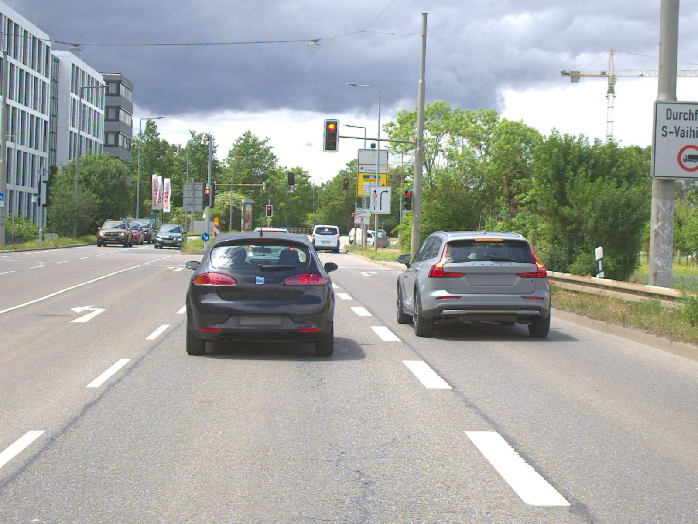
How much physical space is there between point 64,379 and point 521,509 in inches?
298

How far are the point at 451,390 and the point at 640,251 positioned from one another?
600 inches

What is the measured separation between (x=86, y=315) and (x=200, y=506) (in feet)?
57.3

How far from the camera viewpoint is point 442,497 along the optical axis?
8.68 m

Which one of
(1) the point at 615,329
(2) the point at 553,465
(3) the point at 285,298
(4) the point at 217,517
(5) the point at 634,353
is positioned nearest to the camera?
(4) the point at 217,517

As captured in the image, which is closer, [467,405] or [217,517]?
[217,517]

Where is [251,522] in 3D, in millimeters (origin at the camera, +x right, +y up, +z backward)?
(-513, -1357, -7849)

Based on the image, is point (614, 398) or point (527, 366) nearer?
point (614, 398)

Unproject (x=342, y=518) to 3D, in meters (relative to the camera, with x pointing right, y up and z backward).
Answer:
(-0.04, -1.36, -7.98)

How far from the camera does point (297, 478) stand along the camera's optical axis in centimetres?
912

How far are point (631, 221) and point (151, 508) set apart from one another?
21546mm

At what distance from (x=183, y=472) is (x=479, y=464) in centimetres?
196

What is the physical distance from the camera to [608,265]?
2663 cm

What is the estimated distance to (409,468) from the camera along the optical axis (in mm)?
9675

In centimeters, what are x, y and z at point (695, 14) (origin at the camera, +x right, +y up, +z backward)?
(560, 396, -2421)

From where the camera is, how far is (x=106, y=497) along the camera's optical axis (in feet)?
27.8

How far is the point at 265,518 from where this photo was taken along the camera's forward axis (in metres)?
7.94

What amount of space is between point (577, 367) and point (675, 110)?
842 centimetres

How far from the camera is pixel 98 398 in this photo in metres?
13.3

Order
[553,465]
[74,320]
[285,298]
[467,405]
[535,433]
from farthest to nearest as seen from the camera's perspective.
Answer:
[74,320]
[285,298]
[467,405]
[535,433]
[553,465]

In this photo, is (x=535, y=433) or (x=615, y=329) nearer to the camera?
(x=535, y=433)

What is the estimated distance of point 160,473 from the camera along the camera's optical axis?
9.34m

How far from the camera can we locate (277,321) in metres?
16.5
